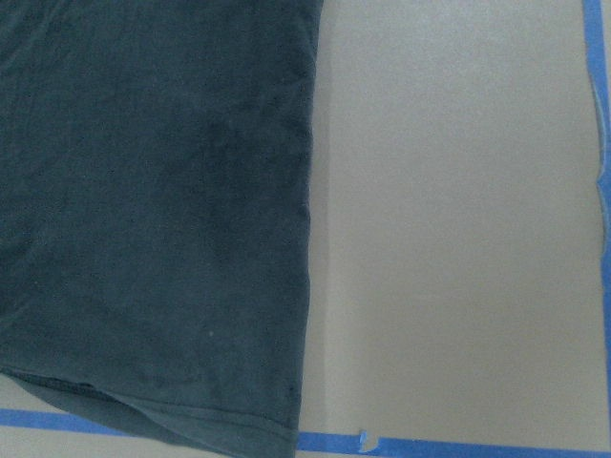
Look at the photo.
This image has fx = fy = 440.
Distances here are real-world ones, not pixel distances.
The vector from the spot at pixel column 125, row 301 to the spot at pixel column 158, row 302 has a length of 0.8 in.
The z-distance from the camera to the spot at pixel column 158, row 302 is 10.3 in.
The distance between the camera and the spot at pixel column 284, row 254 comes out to 9.9 in.
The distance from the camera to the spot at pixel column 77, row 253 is 10.8 in.
